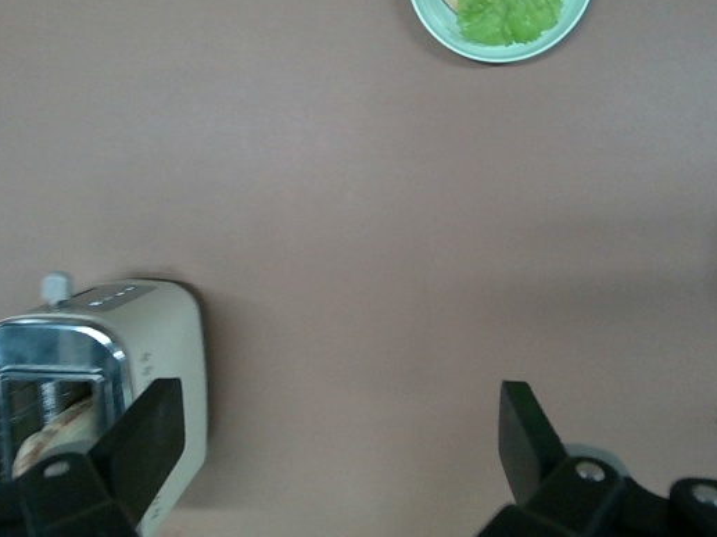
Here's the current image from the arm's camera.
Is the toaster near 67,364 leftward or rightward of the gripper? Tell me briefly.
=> Going by the photo, left.
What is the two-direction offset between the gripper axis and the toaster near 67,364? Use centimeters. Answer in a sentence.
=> It's 26.8 centimetres to the left and 10.4 centimetres down in the gripper's frame.
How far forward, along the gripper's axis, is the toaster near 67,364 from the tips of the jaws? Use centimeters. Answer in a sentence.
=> It's 30.9 centimetres.
